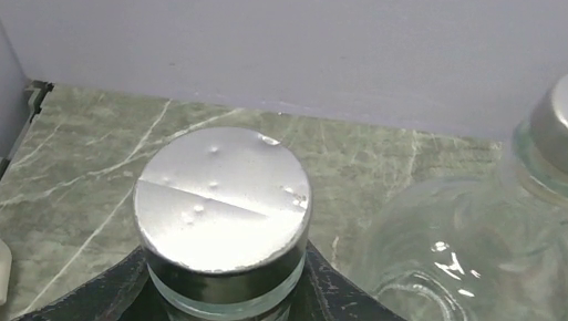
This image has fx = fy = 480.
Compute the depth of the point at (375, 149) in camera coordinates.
The depth is 425 mm.

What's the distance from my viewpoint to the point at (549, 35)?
About 358 mm.

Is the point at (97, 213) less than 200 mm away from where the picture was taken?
no

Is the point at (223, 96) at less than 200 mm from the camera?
no

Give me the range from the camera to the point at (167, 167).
90 mm, roughly.

